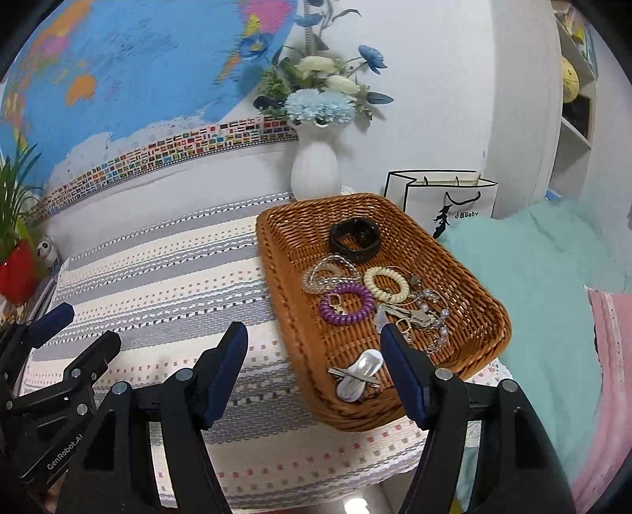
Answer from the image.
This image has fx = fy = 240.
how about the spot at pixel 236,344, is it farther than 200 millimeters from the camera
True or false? False
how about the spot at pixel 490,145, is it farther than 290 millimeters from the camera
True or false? True
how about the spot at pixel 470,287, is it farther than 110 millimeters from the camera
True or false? True
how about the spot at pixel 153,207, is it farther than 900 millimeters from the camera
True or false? False
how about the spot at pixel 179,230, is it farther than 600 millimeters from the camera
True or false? False
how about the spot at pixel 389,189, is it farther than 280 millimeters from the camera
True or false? True
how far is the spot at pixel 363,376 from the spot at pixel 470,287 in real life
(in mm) 138 millimeters
